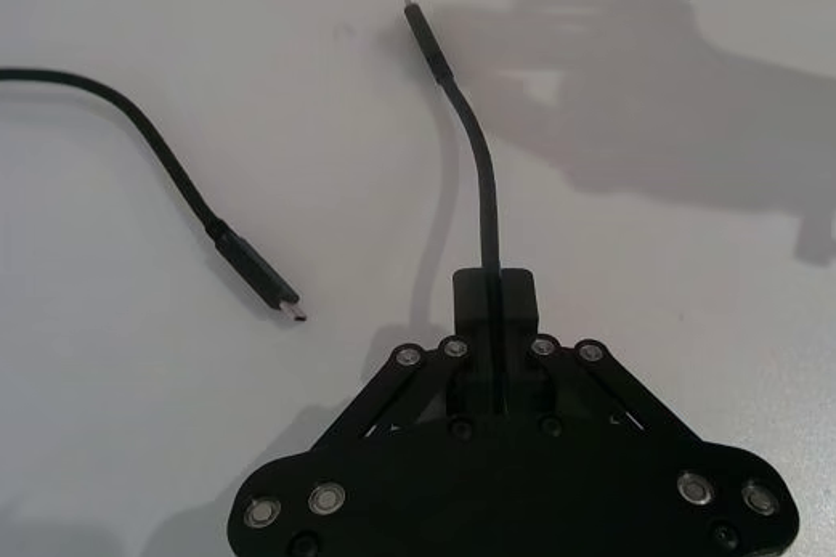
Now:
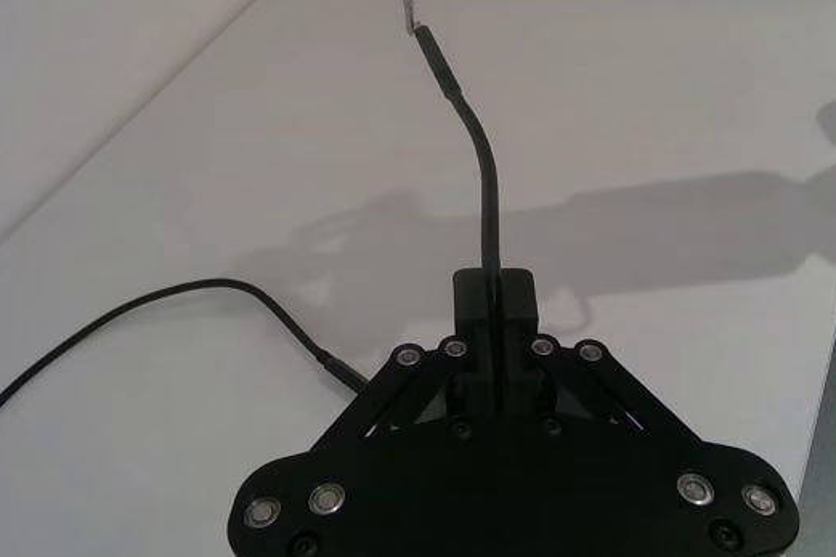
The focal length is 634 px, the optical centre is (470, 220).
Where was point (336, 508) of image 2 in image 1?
on the gripper
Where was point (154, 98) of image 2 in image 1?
out of view
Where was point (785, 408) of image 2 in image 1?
out of view
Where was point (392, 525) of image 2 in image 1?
on the gripper
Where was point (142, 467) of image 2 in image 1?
out of view
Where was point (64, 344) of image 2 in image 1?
out of view
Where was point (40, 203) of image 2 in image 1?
out of view
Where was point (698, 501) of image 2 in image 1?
on the gripper
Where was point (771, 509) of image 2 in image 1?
on the gripper
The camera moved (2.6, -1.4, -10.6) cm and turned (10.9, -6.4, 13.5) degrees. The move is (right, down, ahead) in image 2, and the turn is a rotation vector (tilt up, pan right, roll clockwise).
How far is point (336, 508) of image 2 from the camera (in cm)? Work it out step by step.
Match in image 1: it moves with the camera, so can't triangulate
Depth ≈ 9.6 cm
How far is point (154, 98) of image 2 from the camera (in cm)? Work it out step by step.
Match in image 1: out of view, so can't triangulate
Depth ≈ 52.1 cm
